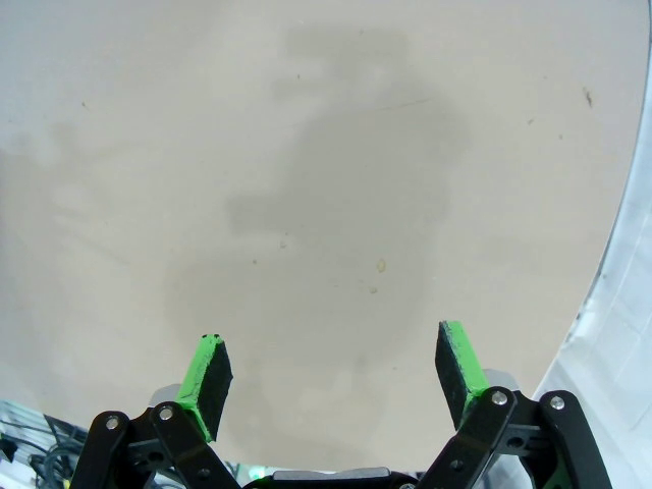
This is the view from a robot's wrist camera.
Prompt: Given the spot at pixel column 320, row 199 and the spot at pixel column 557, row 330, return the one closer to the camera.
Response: the spot at pixel column 320, row 199

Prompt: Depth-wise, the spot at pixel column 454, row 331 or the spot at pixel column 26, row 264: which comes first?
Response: the spot at pixel column 454, row 331

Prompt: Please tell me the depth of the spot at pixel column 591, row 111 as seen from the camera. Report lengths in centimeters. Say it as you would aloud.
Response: twenty-four centimetres

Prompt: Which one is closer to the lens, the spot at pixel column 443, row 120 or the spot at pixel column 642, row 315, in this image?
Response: the spot at pixel column 443, row 120

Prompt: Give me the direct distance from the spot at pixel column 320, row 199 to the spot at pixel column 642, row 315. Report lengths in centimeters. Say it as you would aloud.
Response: one hundred sixteen centimetres

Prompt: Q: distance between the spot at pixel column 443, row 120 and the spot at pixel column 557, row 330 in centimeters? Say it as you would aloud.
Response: twenty-five centimetres

